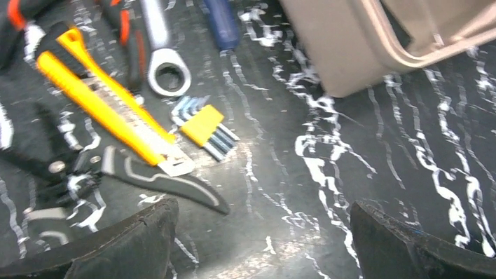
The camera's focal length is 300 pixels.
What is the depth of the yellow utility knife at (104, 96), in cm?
21.6
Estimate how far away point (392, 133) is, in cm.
32.7
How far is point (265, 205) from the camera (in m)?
0.268
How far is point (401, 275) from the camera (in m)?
0.093
